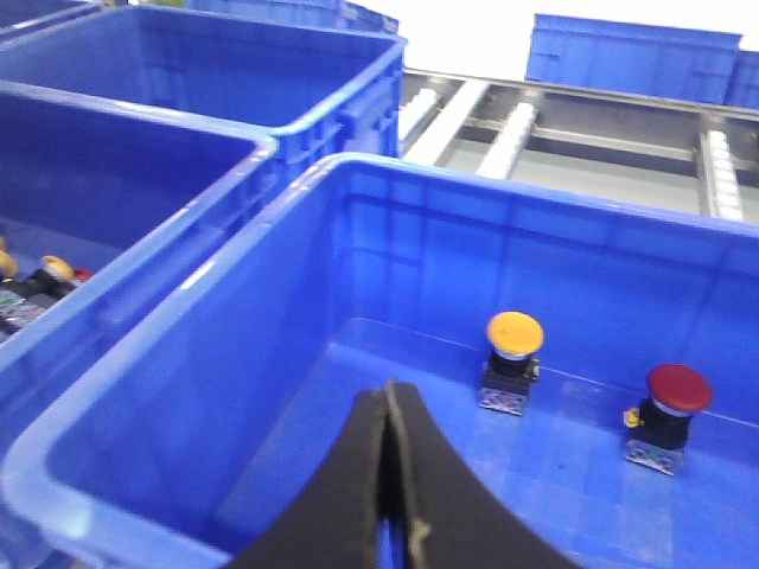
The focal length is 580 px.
<question>If you tore the picture into two strips with a vertical tear separating the red button located at (678, 385) from the yellow button located at (515, 332), which strip would the yellow button located at (515, 332) be on, the right or left strip?</question>
<answer>left</answer>
<question>If the yellow button located at (515, 332) tows the red button located at (678, 385) behind it, which way is the pair heading in the image, left or right?</question>
<answer>left</answer>
